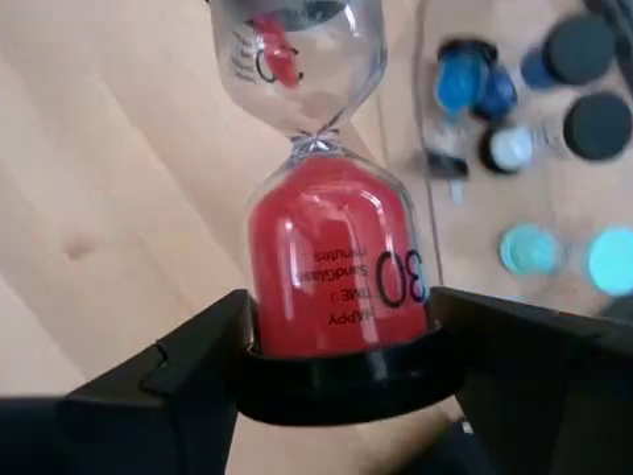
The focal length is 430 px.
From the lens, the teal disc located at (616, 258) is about 28.5 centimeters away.
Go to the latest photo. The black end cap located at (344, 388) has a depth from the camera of 7.4 centimeters.
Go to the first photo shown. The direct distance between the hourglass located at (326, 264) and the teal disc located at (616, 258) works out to 28.4 centimeters.
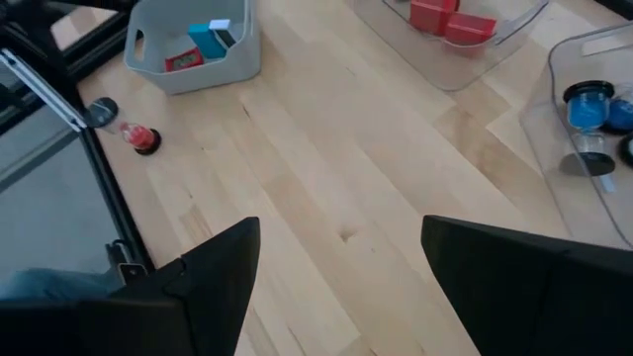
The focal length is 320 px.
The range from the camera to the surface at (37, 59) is 55.0 centimeters.
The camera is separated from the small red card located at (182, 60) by 55.0 centimeters.
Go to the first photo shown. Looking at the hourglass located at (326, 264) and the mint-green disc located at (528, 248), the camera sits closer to the hourglass.
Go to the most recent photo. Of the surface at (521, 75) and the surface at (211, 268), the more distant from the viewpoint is the surface at (521, 75).
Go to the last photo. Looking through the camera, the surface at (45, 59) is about 56.2 centimeters away.
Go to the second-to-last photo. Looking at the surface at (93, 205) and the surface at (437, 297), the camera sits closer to the surface at (437, 297).
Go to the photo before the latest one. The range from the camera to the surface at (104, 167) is 31.2 centimeters.
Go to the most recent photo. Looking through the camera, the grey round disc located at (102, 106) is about 42.3 centimeters away.
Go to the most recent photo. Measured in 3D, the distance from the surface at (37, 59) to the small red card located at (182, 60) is 25.0 centimeters.
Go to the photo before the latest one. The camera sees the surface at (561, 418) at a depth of 6.2 centimeters.
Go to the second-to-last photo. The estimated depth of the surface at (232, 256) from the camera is 33.4 centimeters.
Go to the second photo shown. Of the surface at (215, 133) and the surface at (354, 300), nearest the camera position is the surface at (354, 300).
